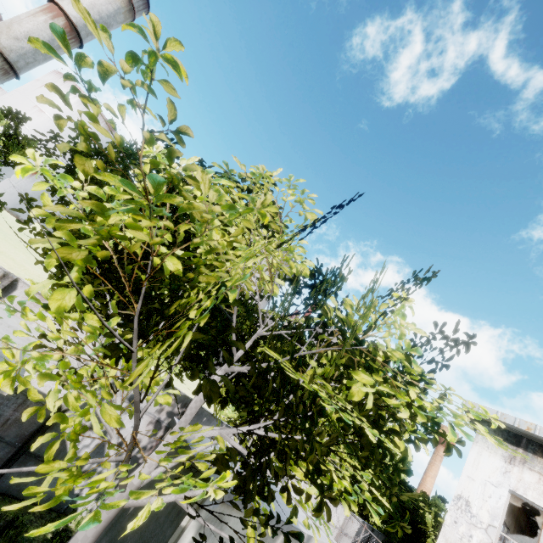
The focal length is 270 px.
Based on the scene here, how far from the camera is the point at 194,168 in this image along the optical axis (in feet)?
5.24

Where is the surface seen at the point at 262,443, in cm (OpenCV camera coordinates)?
(-10, 201, 318)

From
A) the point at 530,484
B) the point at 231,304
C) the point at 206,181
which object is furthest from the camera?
the point at 530,484

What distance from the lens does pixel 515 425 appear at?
9844 millimetres

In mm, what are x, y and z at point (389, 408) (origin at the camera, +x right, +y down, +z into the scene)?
(1380, 1610, 3189)

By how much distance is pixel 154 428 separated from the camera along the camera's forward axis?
795 cm

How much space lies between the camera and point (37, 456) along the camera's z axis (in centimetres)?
643

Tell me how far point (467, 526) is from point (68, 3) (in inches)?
2666

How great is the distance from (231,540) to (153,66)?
4.93 metres

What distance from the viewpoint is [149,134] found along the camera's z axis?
60.4 inches

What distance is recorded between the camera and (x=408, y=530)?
328 centimetres

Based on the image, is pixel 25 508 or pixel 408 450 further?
pixel 25 508

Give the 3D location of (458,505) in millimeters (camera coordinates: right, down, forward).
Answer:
(6665, 8327, 9672)

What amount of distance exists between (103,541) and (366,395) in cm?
603

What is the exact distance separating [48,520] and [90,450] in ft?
4.65

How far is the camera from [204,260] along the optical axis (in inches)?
81.6

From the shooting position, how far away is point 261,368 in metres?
3.75

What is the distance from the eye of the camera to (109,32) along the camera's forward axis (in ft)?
3.95

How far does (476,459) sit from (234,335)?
11883 mm

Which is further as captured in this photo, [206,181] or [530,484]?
[530,484]

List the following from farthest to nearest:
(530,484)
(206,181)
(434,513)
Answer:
1. (434,513)
2. (530,484)
3. (206,181)

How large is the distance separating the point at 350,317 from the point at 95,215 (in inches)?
163

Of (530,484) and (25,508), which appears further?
(530,484)
